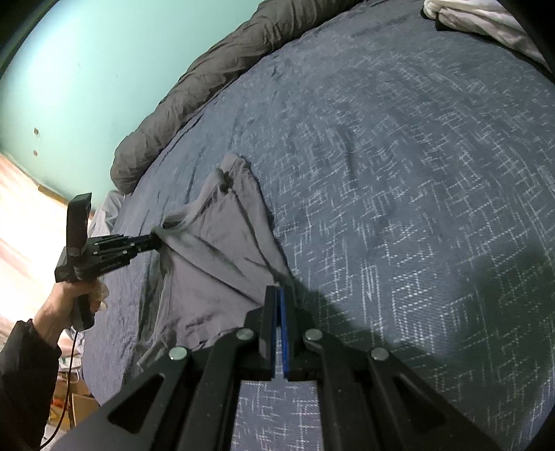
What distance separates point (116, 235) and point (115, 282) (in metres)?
0.358

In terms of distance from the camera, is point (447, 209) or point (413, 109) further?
point (413, 109)

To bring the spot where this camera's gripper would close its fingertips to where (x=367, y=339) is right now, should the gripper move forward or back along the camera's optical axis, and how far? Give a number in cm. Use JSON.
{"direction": "back", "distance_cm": 3.2}

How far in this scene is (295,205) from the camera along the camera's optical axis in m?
0.183

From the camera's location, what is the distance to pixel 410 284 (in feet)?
0.312

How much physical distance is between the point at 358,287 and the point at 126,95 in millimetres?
1471

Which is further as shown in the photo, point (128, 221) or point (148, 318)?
point (128, 221)

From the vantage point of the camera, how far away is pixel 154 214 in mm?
466

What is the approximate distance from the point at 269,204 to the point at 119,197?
63.18 inches

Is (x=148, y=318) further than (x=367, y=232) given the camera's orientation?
Yes

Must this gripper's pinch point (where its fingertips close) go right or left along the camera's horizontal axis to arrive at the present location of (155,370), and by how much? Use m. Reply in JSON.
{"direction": "left", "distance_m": 0.043}

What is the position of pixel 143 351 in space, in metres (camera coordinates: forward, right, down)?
(0.267, -0.223, 0.185)

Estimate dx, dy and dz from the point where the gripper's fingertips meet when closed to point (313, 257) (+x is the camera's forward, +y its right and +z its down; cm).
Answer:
(2.0, 2.3, -2.3)

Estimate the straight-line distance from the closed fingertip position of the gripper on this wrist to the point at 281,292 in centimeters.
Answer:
1.2

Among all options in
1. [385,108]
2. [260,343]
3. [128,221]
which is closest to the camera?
[260,343]

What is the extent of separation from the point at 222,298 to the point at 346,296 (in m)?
0.116

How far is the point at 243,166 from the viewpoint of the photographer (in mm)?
257

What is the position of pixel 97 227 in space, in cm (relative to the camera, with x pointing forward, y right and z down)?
(119.3, -137.3, -9.2)

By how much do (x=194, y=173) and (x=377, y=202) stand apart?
1.203ft

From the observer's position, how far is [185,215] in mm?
304

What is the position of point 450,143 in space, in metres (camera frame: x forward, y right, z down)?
(0.103, 0.121, -0.067)

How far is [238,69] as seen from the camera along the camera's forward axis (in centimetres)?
60.8

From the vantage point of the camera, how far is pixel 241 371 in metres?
0.067

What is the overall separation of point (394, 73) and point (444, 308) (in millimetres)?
242

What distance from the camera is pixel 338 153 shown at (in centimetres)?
17.4

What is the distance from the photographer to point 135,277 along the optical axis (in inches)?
15.70

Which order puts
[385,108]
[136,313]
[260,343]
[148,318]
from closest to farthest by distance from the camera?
[260,343] → [385,108] → [148,318] → [136,313]
